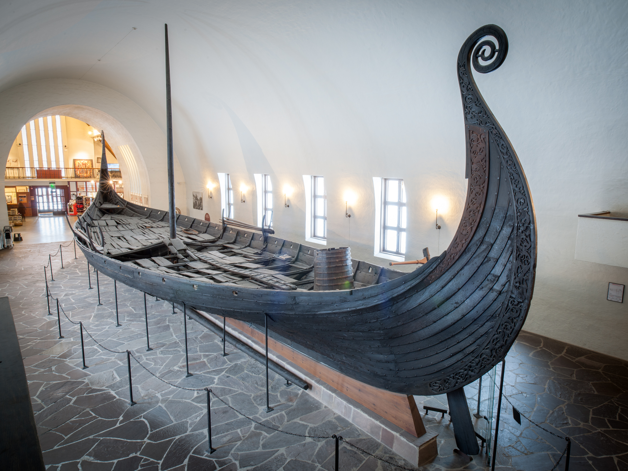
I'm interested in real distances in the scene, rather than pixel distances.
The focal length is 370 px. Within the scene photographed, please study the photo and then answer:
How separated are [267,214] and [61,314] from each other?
658 centimetres

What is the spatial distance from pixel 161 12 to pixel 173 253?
5.53 meters

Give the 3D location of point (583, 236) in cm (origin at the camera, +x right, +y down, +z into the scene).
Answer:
(348, 1, 480)

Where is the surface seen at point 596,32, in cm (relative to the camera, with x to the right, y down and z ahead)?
(341, -245, 448)

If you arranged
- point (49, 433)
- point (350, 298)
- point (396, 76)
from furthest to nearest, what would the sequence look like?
point (396, 76), point (49, 433), point (350, 298)

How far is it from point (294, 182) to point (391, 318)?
807 cm

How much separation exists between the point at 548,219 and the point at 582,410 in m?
2.79

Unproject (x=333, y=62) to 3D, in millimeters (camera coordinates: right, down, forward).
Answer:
(389, -3405, 7347)

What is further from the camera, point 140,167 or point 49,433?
point 140,167

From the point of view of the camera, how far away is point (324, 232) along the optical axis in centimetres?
1078

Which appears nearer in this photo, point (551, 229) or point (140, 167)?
point (551, 229)

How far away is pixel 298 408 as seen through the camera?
173 inches

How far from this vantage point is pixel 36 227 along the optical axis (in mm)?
19085

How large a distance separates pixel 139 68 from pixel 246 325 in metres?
10.4

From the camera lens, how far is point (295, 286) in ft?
17.0

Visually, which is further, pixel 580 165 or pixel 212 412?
pixel 580 165

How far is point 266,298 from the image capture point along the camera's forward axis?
4088 mm

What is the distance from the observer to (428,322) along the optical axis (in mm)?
3055

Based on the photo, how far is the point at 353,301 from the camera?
10.9ft

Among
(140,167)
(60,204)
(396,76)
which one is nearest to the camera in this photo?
(396,76)

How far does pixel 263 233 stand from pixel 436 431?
4854mm

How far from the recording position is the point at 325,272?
4449 mm

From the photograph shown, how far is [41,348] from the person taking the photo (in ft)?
19.4
